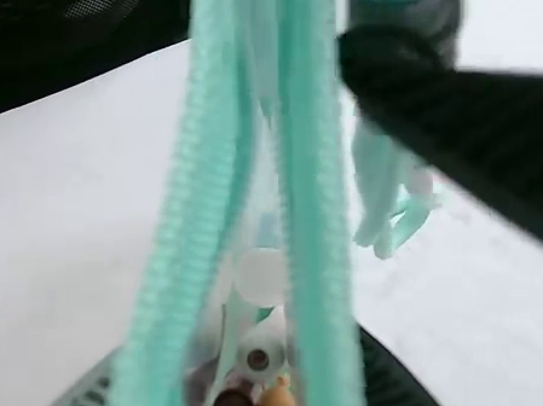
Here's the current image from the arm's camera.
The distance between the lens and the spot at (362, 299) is 26.2 centimetres.
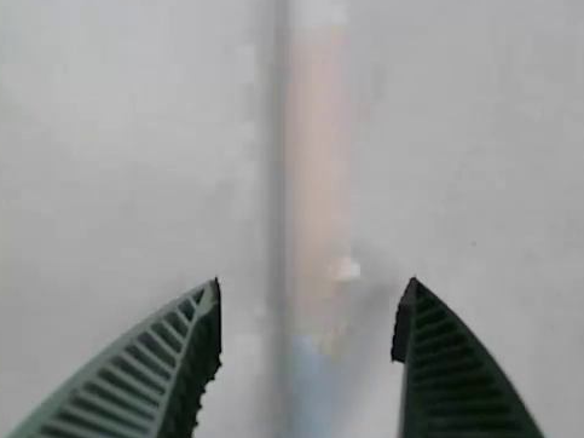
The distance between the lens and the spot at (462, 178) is 14.7 centimetres.
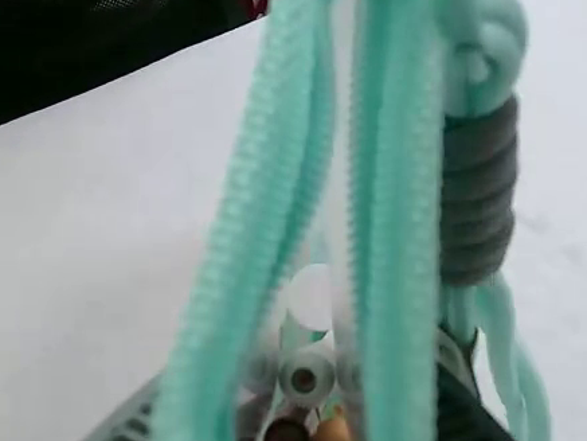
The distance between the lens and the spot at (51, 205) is 34.5 centimetres.
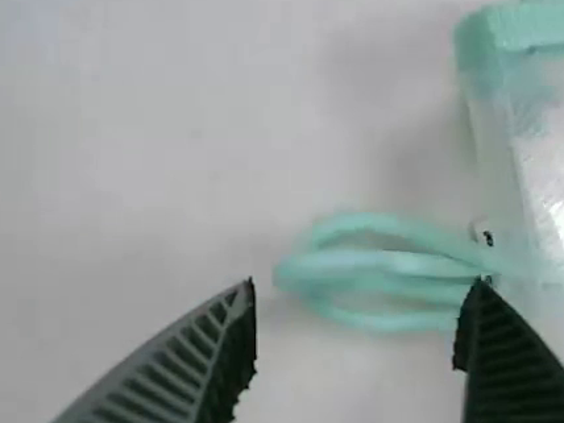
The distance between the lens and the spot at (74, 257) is 18.7 centimetres.
